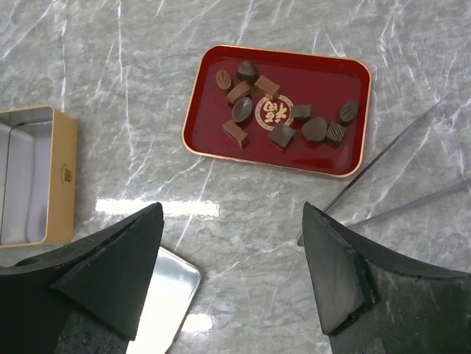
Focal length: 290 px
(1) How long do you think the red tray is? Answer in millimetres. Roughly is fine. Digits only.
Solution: 241
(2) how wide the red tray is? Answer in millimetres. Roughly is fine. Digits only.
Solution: 165
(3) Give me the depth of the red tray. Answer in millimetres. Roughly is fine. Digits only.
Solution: 407
